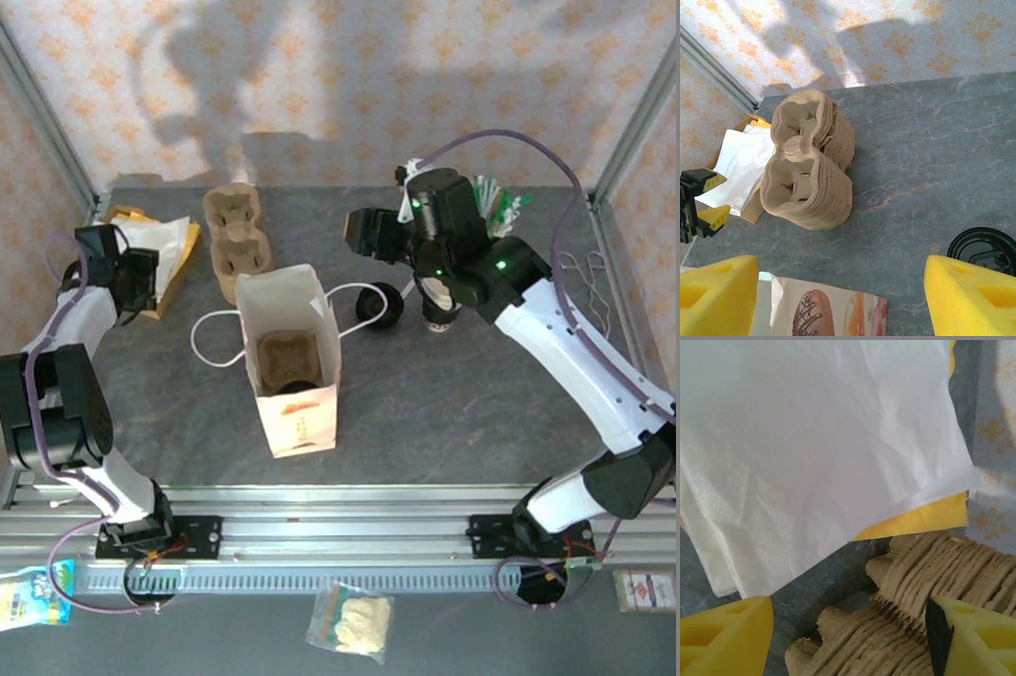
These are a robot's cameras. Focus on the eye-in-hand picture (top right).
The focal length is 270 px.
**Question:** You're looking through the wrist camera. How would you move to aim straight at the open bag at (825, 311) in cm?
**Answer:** left: 1.4 / down: 14.6

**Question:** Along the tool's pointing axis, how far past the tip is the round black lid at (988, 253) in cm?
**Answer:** 19.4

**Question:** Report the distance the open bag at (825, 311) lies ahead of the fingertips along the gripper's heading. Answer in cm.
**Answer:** 8.9

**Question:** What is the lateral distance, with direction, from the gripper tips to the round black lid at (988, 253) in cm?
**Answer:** right: 18.8

